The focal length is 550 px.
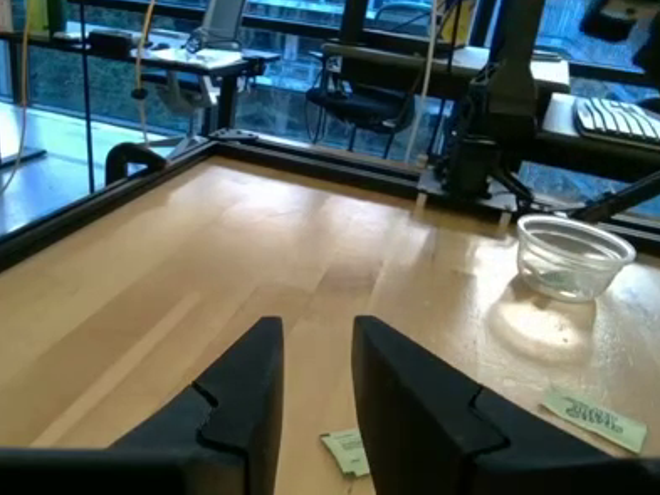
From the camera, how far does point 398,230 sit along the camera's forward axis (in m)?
0.640

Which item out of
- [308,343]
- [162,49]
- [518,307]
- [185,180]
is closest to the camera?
[308,343]

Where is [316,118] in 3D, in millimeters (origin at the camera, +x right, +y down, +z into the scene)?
(-74, -618, 2617)

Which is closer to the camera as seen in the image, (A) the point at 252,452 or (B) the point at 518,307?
(A) the point at 252,452

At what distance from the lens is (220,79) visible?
2.144m

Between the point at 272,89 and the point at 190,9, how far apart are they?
0.645m

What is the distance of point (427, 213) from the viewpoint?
0.710 meters

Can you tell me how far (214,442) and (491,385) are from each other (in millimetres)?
380

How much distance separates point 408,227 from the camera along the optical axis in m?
0.656

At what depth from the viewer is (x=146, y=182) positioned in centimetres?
61.5

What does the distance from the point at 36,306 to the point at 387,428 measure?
0.371m

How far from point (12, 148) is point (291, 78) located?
1.601 m

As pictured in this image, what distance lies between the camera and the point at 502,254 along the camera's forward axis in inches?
24.91

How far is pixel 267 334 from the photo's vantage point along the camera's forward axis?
9.3cm

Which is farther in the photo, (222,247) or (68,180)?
(68,180)

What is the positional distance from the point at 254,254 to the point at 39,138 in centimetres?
311.0

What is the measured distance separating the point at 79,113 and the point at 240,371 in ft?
11.948

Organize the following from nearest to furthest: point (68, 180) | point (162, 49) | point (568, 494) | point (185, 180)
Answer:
1. point (568, 494)
2. point (185, 180)
3. point (162, 49)
4. point (68, 180)

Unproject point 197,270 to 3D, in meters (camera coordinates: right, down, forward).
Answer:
(-0.119, 0.021, 0.472)

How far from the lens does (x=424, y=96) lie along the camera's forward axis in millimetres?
1039

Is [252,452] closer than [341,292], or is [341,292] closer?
[252,452]

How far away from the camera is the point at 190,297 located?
1.413ft

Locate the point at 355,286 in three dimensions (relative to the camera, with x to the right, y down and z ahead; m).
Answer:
(0.021, 0.035, 0.502)
